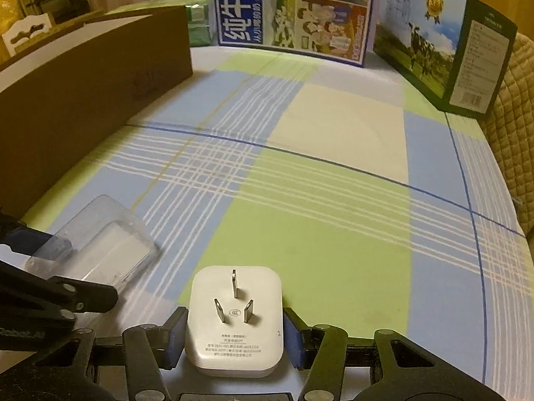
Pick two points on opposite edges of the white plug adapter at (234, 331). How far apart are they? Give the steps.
True size ≈ 5.2 cm
Opposite edges: (234, 377), (235, 266)
Apparent size = √((235 − 234)² + (377 − 266)²) = 111 px
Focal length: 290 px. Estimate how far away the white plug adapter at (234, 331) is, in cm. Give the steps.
Distance = focal length × true size ÷ apparent size = 290 × 5.2 ÷ 111 = 13.6 cm
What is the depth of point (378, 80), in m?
0.375
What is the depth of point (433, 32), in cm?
26.9
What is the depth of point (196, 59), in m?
0.432
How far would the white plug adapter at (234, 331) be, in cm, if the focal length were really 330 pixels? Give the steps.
Distance = focal length × true size ÷ apparent size = 330 × 5.2 ÷ 111 = 15.5 cm
